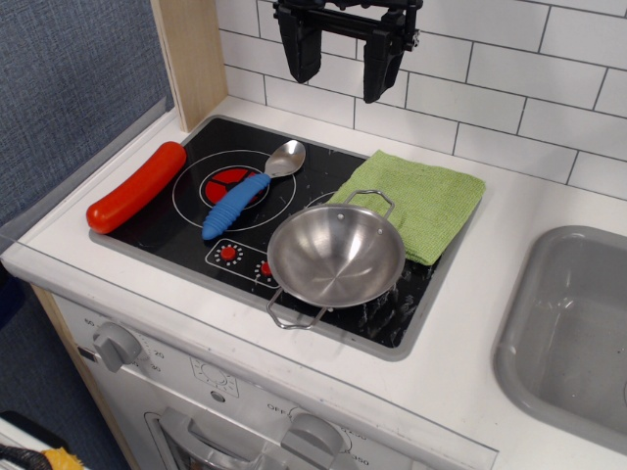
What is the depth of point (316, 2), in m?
0.390
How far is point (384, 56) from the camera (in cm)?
35.6
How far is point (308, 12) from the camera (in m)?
0.379
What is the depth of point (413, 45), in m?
0.358
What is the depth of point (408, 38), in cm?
35.1
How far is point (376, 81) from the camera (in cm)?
37.2
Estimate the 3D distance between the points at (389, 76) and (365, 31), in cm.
3.8
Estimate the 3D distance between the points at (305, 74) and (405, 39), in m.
0.083
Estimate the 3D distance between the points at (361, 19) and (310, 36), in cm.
4.5
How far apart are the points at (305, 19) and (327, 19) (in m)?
0.018
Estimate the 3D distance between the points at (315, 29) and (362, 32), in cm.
4.8
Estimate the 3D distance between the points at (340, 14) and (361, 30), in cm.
2.1
